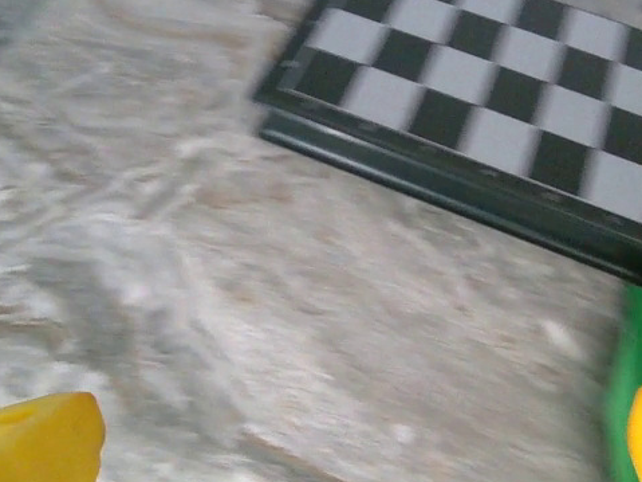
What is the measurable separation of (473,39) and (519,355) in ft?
0.706

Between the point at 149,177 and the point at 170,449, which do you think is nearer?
the point at 170,449

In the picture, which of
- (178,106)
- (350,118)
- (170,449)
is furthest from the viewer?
(178,106)

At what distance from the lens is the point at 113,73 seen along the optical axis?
0.394 meters

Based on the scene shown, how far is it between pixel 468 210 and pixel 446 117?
62 mm

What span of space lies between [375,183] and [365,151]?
0.090 feet

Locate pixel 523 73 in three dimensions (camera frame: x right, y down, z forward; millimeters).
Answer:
(138, -114, 346)

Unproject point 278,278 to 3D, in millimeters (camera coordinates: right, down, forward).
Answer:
(-26, 23, 330)

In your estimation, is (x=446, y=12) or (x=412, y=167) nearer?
(x=412, y=167)

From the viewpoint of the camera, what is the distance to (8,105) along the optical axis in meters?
0.382

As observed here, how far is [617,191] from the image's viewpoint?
31.0 cm

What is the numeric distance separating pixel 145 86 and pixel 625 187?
1.101 feet

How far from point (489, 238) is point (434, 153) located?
70 mm

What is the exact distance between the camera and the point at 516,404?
300 millimetres

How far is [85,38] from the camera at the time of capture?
0.407m

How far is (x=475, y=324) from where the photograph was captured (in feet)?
1.046

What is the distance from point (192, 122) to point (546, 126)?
24.2cm

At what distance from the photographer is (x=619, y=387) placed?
11.54 inches

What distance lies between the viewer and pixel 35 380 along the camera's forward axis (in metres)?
0.306

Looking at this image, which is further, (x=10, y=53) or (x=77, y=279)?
(x=10, y=53)

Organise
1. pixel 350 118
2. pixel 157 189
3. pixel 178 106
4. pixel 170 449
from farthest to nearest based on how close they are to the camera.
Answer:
pixel 178 106
pixel 157 189
pixel 350 118
pixel 170 449

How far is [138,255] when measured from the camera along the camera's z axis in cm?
33.6

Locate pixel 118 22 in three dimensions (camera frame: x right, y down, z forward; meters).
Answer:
(-0.158, -0.171, 0.414)
